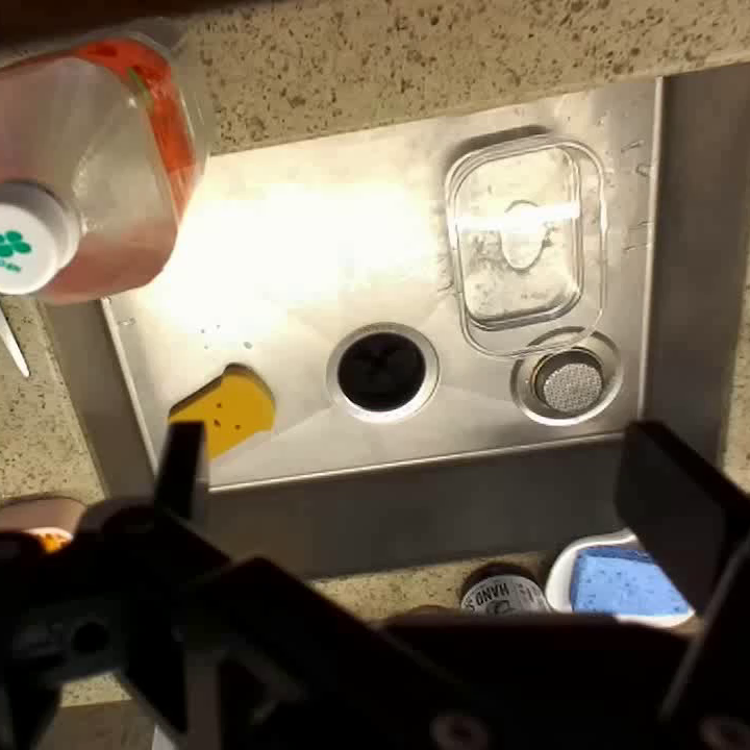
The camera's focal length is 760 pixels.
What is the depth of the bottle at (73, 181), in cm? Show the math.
Physical size ≈ 8.7 cm
Opposite edges: (28, 58), (115, 292)
Size in the image = √((115 − 28)² + (292 − 58)²) = 250 px
Distance from the camera = focal length × physical size ÷ size in the image = 760 × 8.7 ÷ 250 = 26.4 cm
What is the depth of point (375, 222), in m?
0.696
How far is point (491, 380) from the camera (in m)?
0.771
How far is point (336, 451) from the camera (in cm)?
81.2
